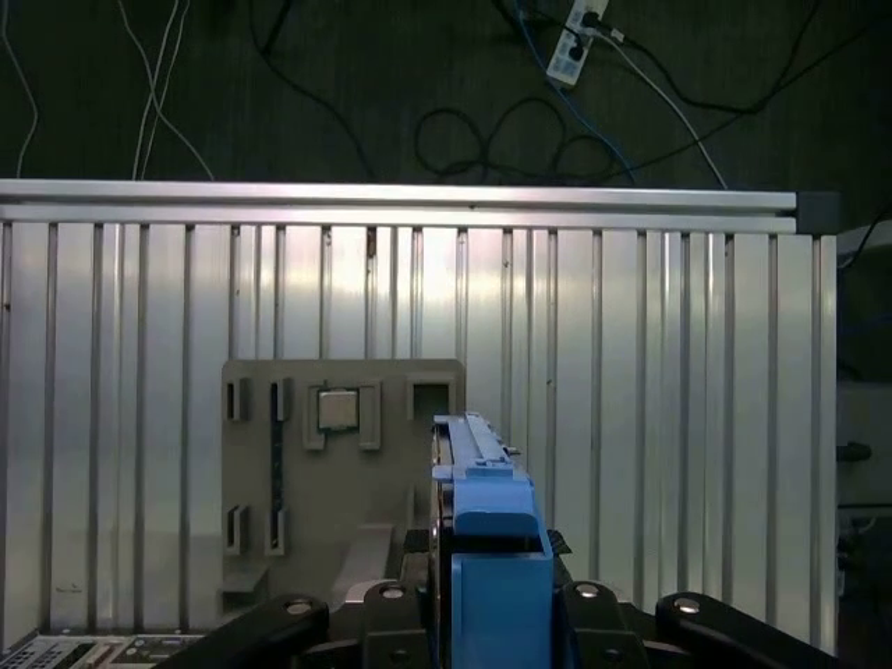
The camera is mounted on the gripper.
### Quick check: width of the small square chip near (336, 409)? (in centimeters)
3 centimeters

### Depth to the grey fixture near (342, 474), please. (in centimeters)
47 centimeters

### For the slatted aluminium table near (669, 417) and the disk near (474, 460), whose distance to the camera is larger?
the slatted aluminium table

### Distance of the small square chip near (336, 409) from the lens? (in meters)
0.47 meters

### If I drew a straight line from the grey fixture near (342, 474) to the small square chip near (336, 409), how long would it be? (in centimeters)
6 centimeters

